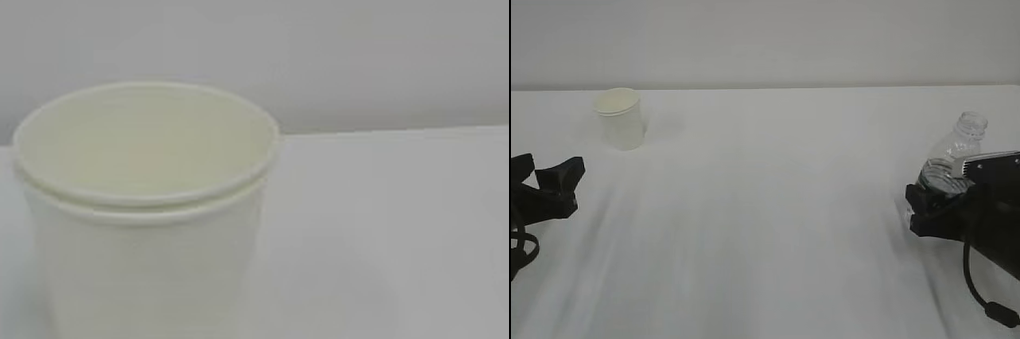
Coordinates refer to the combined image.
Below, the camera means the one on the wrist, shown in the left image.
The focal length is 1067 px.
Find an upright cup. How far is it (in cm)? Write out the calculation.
Location: (145, 253)
Endpoints: (33, 232), (246, 273)
Size in pixels = √((246 − 33)² + (273 − 232)²) = 217 px
True size ≈ 6.0 cm
Distance = focal length × true size ÷ size in pixels = 1067 × 6.0 ÷ 217 = 29.5 cm
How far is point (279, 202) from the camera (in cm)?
43.8
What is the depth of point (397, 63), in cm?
50.1
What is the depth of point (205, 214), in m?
0.273
